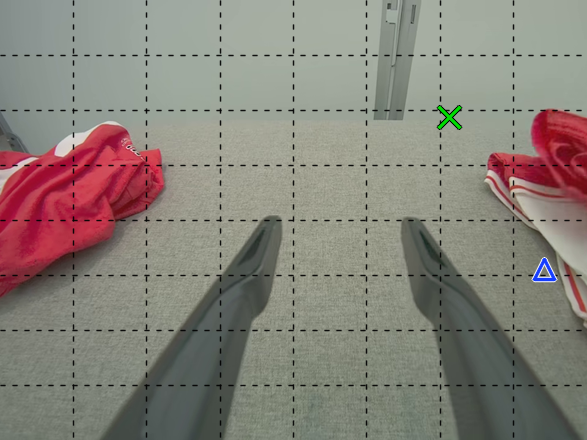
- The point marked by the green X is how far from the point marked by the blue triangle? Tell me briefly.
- Roughly 65 cm.
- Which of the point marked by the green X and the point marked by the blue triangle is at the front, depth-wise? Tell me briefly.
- It looks like the point marked by the blue triangle is nearer.
